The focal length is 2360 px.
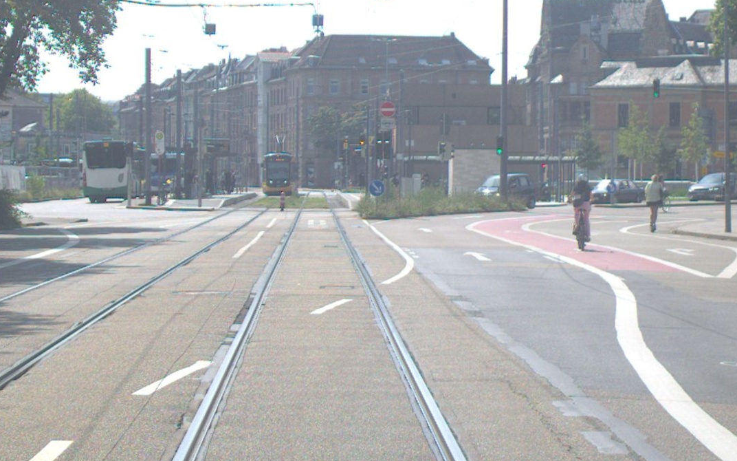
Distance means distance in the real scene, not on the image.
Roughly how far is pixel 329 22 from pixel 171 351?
141ft

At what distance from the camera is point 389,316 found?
25232mm

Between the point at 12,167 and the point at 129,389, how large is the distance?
57884mm

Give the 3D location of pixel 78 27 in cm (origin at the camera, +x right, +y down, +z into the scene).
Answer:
(-927, -643, 7504)

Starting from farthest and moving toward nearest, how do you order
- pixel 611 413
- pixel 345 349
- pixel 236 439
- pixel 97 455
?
pixel 345 349
pixel 611 413
pixel 236 439
pixel 97 455

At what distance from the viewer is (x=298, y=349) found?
2045cm

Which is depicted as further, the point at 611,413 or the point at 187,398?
the point at 187,398

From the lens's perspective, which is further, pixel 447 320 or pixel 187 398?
pixel 447 320

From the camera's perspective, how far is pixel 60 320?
78.8 feet

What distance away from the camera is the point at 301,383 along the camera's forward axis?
56.3 feet

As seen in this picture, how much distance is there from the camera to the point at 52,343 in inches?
821

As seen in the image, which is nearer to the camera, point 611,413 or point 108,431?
point 108,431

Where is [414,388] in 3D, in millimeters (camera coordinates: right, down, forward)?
(333, 1122, 16904)

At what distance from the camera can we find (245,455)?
12.8 meters

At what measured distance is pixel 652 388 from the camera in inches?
675

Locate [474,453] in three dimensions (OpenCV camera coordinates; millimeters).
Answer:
(590, 1243, 13227)

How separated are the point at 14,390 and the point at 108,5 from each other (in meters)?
57.1

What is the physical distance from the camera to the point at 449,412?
50.6 feet

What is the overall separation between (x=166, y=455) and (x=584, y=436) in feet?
8.22

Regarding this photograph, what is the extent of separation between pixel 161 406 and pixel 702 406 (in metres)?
3.66

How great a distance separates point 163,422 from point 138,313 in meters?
10.9

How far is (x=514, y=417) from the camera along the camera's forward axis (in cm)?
1485

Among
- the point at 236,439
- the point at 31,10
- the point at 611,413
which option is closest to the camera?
the point at 236,439
